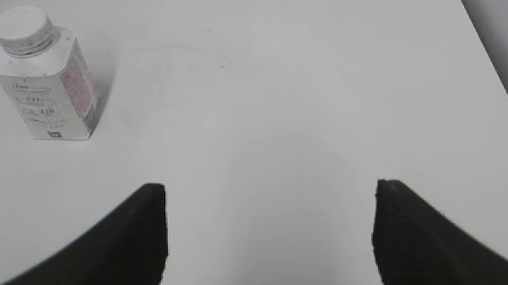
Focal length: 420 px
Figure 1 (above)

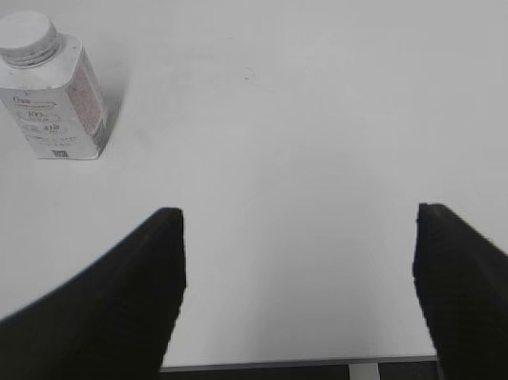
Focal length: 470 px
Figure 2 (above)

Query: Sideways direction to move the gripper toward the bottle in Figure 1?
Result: left
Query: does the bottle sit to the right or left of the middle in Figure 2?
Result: left
